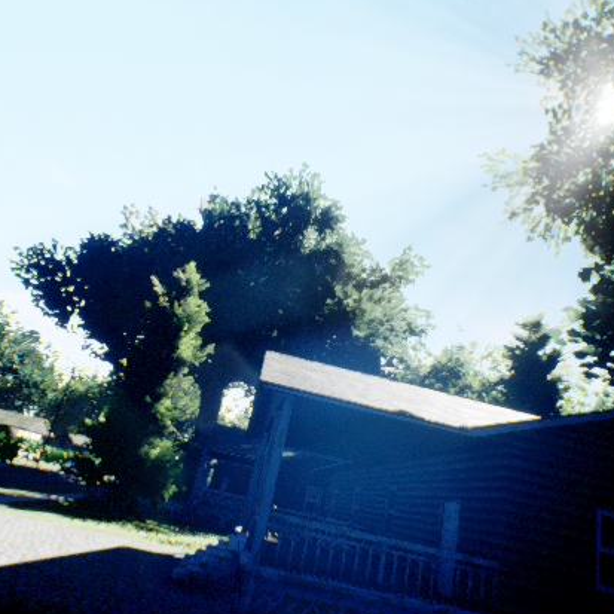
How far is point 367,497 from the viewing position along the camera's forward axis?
19750 mm

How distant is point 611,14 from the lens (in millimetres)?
20420

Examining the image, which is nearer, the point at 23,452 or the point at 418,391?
the point at 418,391

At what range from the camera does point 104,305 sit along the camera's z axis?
46290 mm

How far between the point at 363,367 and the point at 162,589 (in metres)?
42.6

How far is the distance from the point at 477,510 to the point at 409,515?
4.42 metres

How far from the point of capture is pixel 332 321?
4857cm

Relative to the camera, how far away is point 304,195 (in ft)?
203

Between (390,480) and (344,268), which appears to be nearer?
(390,480)

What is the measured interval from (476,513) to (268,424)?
22.3ft

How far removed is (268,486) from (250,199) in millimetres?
52984

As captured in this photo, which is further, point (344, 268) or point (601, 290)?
point (344, 268)

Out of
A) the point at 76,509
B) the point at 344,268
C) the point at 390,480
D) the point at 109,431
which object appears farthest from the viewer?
the point at 344,268

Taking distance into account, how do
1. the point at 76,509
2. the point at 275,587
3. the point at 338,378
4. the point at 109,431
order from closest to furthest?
the point at 275,587 → the point at 338,378 → the point at 76,509 → the point at 109,431

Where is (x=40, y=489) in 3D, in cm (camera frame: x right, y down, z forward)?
(-1507, 1038, 2635)

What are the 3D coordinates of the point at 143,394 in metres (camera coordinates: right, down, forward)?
(-8.53, 4.61, 24.52)

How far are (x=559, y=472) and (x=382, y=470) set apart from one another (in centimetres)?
915

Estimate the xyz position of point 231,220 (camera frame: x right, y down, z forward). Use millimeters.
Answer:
(-8921, -10018, 56202)

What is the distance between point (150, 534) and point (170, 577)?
325 inches

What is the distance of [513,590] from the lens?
9338 millimetres

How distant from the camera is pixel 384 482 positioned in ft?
59.4

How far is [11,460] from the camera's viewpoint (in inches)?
1975

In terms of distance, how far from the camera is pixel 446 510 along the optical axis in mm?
12596
